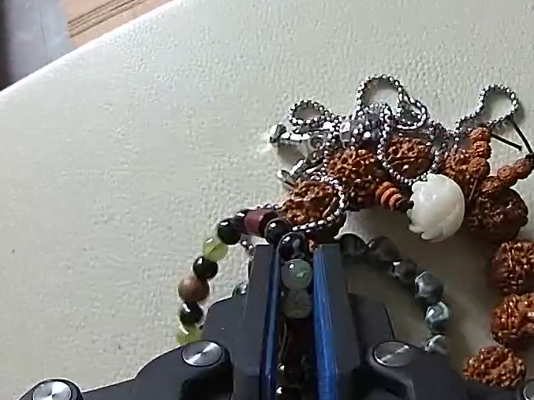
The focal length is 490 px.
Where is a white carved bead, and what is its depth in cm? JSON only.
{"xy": [438, 207], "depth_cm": 13.1}
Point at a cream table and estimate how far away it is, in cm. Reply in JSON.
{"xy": [69, 154], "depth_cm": 18.0}
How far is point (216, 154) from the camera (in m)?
0.174
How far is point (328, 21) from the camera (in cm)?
19.4
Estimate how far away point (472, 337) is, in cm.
13.4
